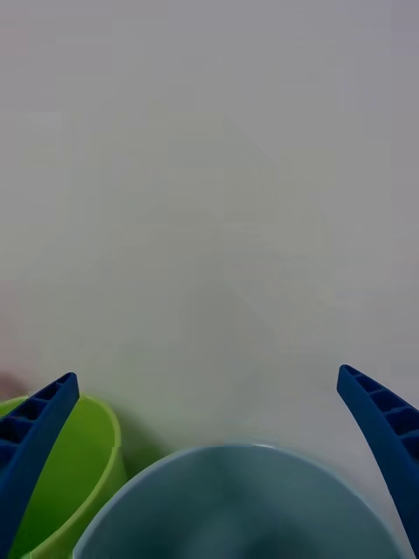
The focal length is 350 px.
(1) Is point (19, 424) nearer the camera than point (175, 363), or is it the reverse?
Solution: point (19, 424)
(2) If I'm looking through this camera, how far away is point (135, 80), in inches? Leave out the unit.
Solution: 8.3
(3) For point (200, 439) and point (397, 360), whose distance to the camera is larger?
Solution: point (200, 439)
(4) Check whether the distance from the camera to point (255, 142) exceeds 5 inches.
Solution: Yes
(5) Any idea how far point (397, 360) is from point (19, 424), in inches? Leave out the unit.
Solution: 7.4
